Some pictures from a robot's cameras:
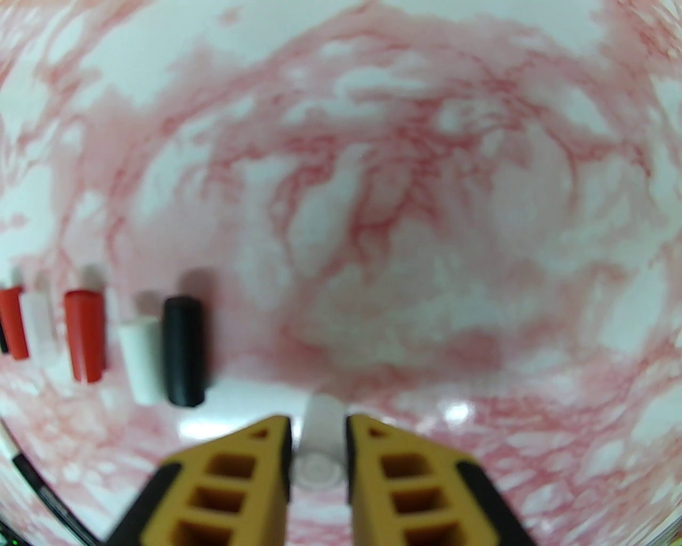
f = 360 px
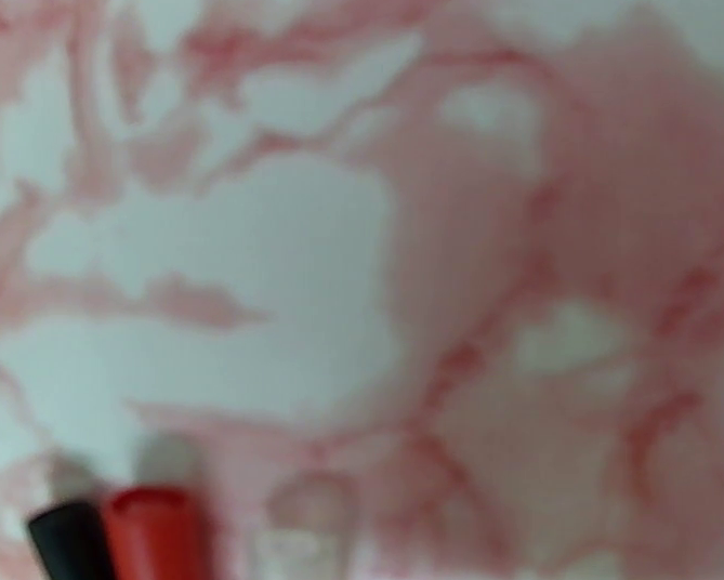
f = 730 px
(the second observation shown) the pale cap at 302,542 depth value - 4.7 in
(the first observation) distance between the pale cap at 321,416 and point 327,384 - 0.6 in
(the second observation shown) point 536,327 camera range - 4.2 in
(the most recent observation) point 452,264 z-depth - 4.3 in
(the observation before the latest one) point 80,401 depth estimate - 5.2 in
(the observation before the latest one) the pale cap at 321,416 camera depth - 4.0 in
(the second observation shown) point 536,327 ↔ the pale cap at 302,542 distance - 2.1 in
